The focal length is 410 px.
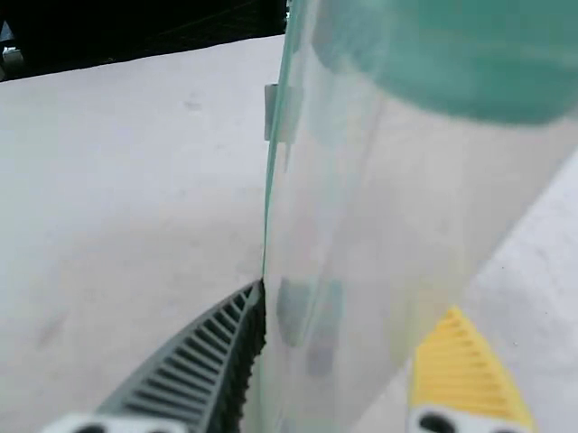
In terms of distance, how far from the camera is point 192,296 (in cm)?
25.5

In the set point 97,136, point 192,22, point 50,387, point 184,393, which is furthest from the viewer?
point 192,22

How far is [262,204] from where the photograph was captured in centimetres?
30.8

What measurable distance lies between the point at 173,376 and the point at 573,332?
25.3cm

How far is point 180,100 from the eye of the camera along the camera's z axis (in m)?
0.394

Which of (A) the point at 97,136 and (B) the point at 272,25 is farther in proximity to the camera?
(B) the point at 272,25

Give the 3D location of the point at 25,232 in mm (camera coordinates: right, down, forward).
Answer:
(-183, 11, 285)

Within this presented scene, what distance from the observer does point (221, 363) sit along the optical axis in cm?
9.5

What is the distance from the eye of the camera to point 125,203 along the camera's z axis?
1.002ft

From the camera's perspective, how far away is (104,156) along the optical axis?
33.9 cm

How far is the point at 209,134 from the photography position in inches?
14.22

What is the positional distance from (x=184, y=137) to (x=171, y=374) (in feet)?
0.973

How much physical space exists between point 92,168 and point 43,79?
0.507ft

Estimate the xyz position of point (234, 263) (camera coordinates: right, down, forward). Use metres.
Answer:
(-0.036, 0.032, 0.272)

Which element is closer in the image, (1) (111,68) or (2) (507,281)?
(2) (507,281)

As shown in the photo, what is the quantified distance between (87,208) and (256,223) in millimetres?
125

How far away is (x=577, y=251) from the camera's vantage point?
0.285 meters

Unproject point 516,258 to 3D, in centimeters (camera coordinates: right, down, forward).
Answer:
(15.5, 2.9, 28.0)

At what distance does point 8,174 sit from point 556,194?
43.2cm

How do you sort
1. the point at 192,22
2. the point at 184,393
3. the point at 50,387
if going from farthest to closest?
the point at 192,22, the point at 50,387, the point at 184,393

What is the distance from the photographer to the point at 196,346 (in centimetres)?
9.7

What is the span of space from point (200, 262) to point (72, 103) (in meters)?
0.230

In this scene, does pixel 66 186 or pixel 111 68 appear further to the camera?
pixel 111 68
